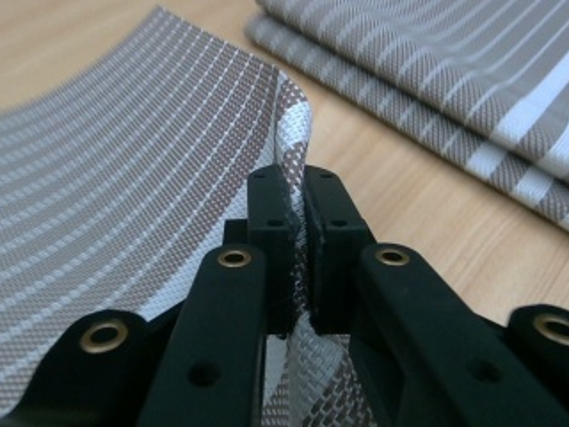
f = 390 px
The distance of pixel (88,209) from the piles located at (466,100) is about 7.2 in.
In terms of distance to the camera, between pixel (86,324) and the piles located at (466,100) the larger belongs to the piles located at (466,100).
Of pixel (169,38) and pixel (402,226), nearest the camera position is pixel (402,226).
